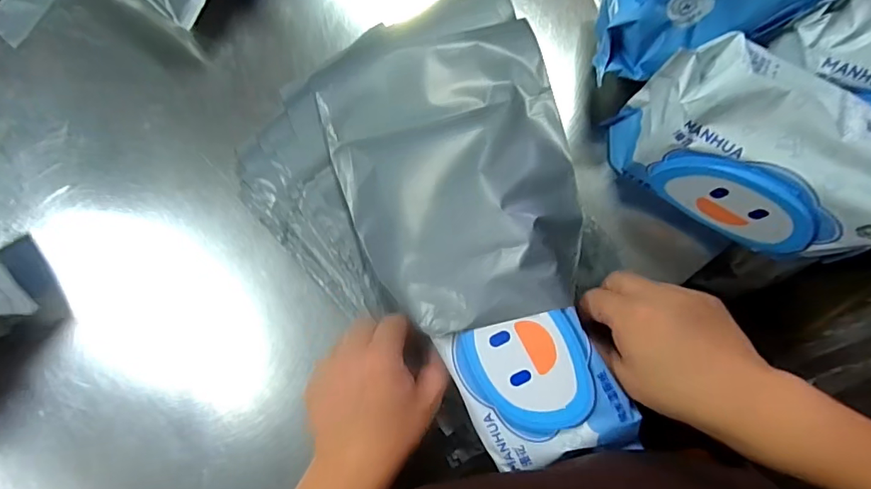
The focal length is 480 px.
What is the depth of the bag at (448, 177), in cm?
35.9
